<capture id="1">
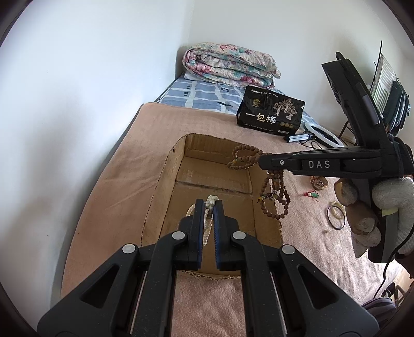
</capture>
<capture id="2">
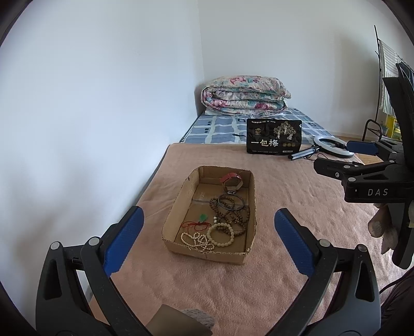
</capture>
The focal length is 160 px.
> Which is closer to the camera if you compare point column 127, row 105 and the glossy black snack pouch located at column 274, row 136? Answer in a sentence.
Pretty sure it's point column 127, row 105.
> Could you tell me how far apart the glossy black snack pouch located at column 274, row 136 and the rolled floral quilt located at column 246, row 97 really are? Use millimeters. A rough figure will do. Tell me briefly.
Roughly 713 millimetres in a straight line.
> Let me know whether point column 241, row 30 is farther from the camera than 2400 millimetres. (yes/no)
No
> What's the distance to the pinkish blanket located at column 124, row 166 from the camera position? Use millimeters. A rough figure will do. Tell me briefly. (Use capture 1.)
311 millimetres from the camera.
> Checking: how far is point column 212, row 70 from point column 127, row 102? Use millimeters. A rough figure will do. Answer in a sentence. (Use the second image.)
The distance is about 1380 millimetres.
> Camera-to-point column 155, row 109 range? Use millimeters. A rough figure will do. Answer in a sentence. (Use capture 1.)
I'd estimate 513 millimetres.
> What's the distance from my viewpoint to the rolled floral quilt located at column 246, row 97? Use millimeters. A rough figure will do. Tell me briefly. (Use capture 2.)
Looks like 1170 millimetres.
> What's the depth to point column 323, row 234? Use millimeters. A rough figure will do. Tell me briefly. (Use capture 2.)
Roughly 284 millimetres.
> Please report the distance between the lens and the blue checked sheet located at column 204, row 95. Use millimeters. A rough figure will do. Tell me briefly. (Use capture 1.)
Somewhere near 794 millimetres.
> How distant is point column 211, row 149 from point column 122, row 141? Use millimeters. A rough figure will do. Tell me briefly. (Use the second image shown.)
Roughly 395 millimetres in a straight line.
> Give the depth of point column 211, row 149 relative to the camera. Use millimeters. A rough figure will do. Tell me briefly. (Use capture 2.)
About 696 millimetres from the camera.
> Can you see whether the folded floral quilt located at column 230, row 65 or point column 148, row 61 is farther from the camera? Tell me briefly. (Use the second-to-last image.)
Probably the folded floral quilt located at column 230, row 65.
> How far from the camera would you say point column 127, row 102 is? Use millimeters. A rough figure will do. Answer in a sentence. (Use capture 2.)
It's about 399 millimetres away.
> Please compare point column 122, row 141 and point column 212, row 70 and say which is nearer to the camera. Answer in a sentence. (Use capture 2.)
Point column 122, row 141 sits closer.
